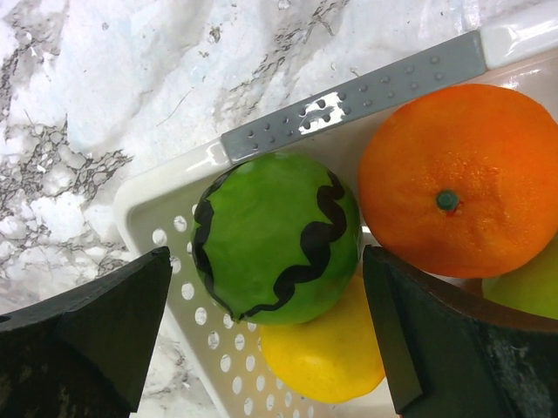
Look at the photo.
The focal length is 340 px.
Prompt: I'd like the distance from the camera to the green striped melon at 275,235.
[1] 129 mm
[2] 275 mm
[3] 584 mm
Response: 1

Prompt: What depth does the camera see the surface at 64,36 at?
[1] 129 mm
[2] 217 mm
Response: 2

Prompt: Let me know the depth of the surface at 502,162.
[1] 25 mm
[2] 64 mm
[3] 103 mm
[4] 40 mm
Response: 3

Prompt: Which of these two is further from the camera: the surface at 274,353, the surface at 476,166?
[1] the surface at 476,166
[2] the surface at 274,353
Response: 2

